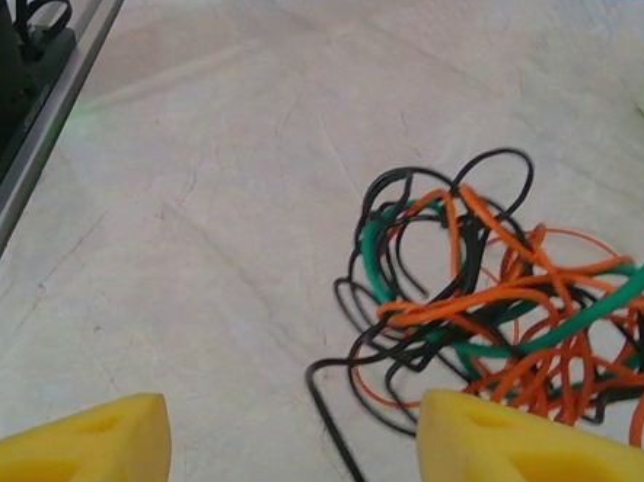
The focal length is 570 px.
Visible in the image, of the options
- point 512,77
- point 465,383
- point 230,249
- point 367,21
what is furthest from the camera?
point 367,21

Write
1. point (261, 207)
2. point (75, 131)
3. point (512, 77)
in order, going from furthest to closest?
1. point (512, 77)
2. point (75, 131)
3. point (261, 207)

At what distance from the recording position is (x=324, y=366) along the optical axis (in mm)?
239

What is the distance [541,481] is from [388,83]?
35.6 centimetres

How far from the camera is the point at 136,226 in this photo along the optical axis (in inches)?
11.08

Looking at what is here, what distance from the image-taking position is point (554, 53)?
46.2cm

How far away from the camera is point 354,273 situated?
277 millimetres

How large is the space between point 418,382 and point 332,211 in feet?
0.335

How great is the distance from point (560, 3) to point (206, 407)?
502mm

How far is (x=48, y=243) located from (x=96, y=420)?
21.2cm

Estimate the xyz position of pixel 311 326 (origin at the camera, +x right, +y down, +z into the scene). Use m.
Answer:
(-0.005, 0.037, 0.252)

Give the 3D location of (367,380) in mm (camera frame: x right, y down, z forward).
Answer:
(18, 56, 237)

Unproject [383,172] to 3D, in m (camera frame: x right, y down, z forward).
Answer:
(0.036, -0.041, 0.338)

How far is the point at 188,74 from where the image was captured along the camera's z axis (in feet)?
1.260

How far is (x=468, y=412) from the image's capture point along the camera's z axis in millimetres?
84

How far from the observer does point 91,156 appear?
1.031 feet

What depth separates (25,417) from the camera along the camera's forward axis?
209 millimetres

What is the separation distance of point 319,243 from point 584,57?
1.019 feet

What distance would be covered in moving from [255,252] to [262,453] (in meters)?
0.099

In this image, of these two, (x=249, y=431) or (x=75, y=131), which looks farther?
(x=75, y=131)

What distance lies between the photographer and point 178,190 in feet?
0.996

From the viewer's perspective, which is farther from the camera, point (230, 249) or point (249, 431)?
point (230, 249)
